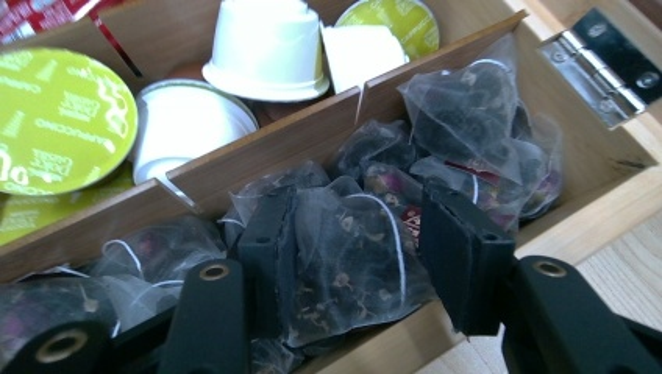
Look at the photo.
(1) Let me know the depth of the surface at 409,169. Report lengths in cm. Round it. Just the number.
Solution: 13
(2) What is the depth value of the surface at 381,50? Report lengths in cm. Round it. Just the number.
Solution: 13
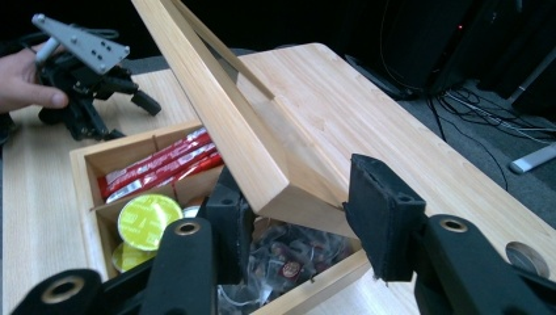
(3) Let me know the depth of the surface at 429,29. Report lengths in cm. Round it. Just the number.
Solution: 140
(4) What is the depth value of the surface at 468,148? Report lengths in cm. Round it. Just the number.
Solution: 147
